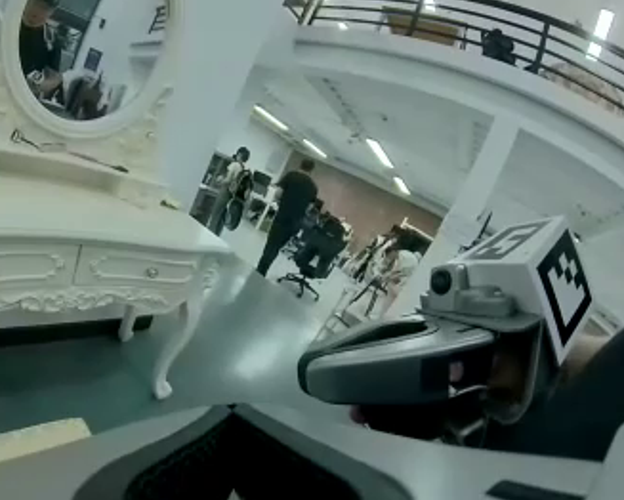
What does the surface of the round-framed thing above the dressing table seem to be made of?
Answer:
It seems to be made of reflective glass.
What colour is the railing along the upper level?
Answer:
Black
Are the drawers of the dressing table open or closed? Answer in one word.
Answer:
Closed
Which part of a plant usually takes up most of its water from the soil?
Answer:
The roots
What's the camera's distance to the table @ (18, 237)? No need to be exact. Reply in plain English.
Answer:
It's roughly 34 cm from the lens.
